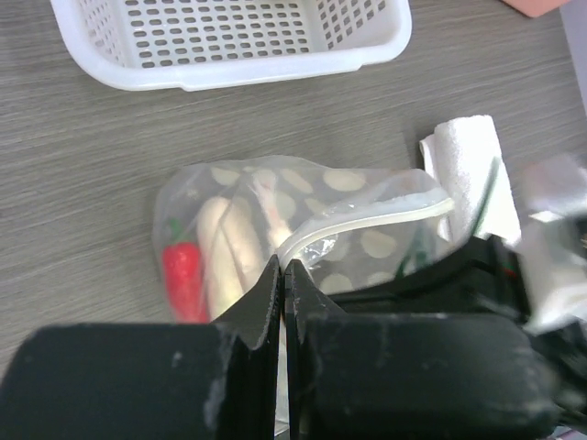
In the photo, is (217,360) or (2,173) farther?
(2,173)

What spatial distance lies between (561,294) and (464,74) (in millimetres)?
391

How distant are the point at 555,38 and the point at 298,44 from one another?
42.6cm

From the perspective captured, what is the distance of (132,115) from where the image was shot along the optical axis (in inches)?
12.57

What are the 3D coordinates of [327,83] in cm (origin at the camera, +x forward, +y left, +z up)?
(39.1, -3.6, 15.0)

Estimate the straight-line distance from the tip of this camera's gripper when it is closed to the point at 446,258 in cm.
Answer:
10.5

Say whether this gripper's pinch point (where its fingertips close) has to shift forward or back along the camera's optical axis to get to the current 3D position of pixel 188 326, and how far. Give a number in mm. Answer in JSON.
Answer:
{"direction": "back", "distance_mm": 115}

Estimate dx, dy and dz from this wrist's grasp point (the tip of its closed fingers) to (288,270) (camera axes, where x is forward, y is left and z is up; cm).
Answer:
(-1.8, -0.1, 0.0)

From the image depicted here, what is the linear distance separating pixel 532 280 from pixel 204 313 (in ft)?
0.777

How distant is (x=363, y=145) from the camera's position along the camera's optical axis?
15.88 inches

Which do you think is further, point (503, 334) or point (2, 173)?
point (2, 173)

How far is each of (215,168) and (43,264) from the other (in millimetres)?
162

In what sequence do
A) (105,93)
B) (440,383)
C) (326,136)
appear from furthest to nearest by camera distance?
1. (326,136)
2. (105,93)
3. (440,383)

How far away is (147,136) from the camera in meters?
0.323

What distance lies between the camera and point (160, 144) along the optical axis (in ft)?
1.071

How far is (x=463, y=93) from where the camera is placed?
461 mm

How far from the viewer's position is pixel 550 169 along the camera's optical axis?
0.535 feet

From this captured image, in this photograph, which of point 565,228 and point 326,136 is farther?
point 326,136

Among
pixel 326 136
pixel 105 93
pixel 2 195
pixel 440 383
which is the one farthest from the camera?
pixel 326 136

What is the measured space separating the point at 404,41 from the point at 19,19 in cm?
31.8

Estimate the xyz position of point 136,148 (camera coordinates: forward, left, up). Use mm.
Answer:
(319, 141, 65)

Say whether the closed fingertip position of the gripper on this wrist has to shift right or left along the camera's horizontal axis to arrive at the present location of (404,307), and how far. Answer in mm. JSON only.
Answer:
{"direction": "right", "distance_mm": 67}

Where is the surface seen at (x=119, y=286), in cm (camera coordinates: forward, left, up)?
(30.9, 15.1, -5.6)

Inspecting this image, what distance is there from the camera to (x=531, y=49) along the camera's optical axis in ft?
1.680

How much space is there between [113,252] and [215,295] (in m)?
0.098

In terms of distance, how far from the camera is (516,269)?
0.616ft

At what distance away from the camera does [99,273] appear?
30.4 centimetres
